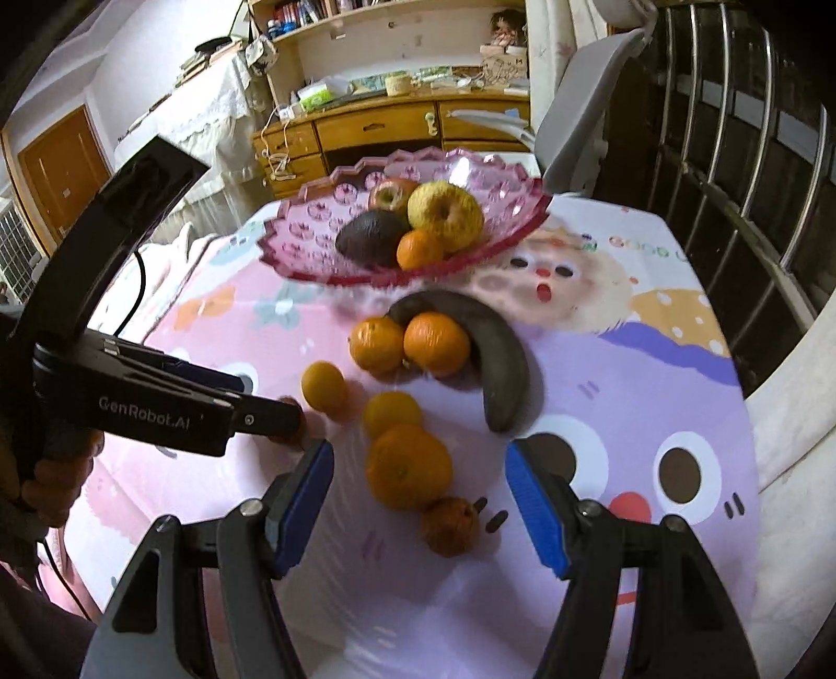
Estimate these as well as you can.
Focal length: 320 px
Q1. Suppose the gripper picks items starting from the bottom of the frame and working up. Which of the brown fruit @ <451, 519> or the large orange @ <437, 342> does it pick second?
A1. the large orange

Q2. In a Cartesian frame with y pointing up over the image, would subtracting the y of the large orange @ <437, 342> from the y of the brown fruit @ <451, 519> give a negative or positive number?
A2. negative

